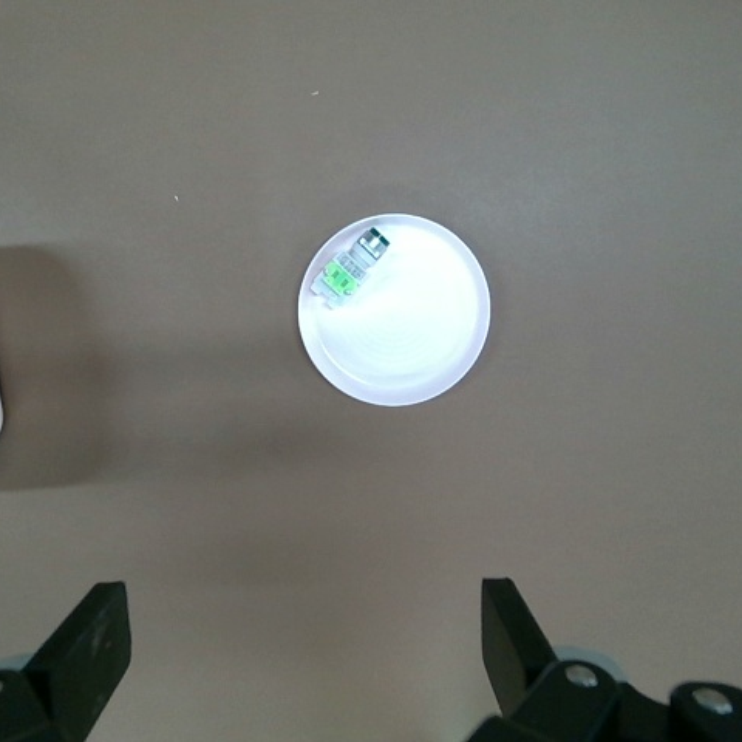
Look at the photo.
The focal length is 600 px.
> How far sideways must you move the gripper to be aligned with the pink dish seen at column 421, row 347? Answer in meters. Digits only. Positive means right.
0.090
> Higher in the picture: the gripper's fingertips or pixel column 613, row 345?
pixel column 613, row 345
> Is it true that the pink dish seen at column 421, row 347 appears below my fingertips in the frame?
no
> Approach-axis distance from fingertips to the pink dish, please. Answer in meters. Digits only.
0.437
